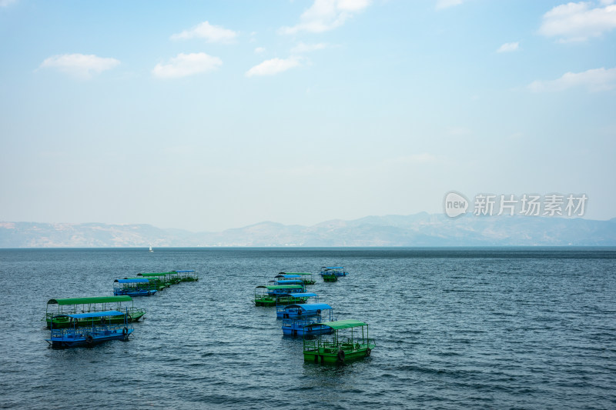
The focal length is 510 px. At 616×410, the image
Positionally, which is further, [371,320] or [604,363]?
[371,320]

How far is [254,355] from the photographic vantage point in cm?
5366

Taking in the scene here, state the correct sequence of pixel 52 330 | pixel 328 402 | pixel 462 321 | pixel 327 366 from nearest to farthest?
1. pixel 328 402
2. pixel 327 366
3. pixel 52 330
4. pixel 462 321

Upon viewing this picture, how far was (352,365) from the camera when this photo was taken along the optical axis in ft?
159

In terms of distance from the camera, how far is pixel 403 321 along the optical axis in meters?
73.1

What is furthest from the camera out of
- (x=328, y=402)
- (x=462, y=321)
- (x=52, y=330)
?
(x=462, y=321)

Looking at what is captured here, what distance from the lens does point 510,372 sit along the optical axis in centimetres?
4566

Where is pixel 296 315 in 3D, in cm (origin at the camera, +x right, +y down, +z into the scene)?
(-168, 1560, 7206)

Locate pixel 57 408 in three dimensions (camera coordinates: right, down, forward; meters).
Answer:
(-18.57, 15.06, 37.94)

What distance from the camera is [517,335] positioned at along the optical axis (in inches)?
2445

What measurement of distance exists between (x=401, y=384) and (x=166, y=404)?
1903 cm

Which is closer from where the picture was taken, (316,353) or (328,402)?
(328,402)

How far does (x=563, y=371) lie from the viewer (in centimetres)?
4594

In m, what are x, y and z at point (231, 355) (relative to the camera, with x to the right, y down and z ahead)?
(-8.07, 15.82, 53.97)

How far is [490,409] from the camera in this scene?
36.6m

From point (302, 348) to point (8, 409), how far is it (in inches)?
1100

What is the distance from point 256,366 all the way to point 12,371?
22488 mm

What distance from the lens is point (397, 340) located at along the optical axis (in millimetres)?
60156

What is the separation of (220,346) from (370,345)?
17.2 meters

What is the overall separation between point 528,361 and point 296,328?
1015 inches

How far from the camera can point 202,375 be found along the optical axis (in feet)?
151

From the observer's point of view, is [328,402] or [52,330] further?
[52,330]

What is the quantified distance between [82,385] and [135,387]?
4.66 metres
